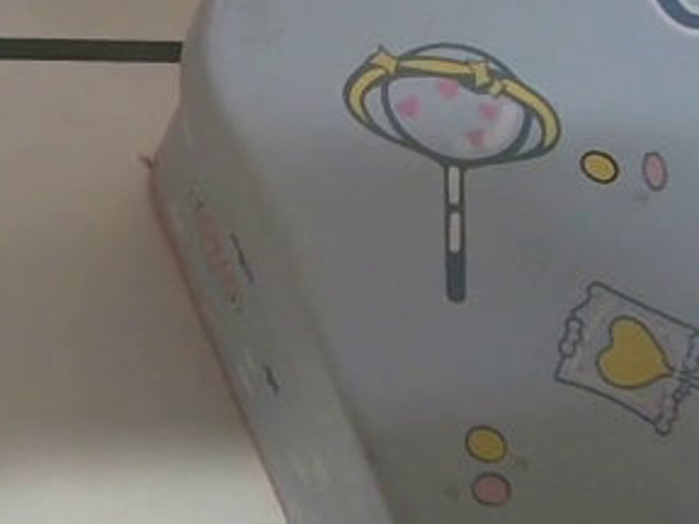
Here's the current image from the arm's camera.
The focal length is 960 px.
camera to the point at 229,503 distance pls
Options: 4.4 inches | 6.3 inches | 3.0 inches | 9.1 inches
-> 6.3 inches
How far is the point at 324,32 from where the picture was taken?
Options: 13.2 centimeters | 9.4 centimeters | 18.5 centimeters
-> 9.4 centimeters
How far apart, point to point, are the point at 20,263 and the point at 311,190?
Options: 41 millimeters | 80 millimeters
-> 80 millimeters
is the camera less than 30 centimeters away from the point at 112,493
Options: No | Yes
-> Yes
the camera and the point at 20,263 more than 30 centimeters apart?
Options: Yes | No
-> No
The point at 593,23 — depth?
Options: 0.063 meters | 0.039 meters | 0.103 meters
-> 0.103 meters
